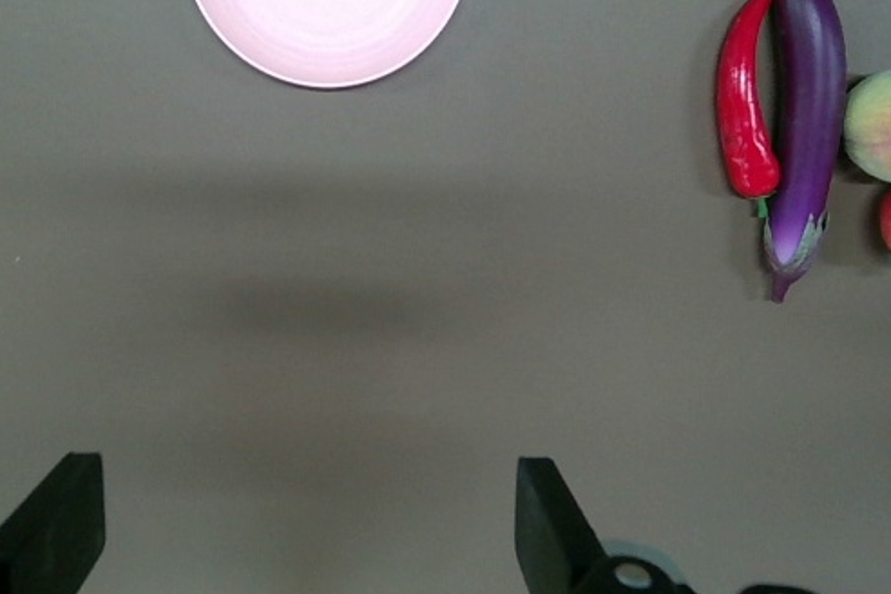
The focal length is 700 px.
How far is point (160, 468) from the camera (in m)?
0.572
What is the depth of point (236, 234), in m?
0.535
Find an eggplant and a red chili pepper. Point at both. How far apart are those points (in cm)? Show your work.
Eggplant: pixel (808, 26), depth ≈ 49.0 cm
Red chili pepper: pixel (747, 151), depth ≈ 51.6 cm
Difference across the image ≈ 9.1 cm
Depth difference = 51.6 - 49.0 = 2.6 cm
Distance = sqrt(difference across the image^2 + depth difference^2) = sqrt(9.1^2 + 2.6^2) = 9.5 cm
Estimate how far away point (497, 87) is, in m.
0.520
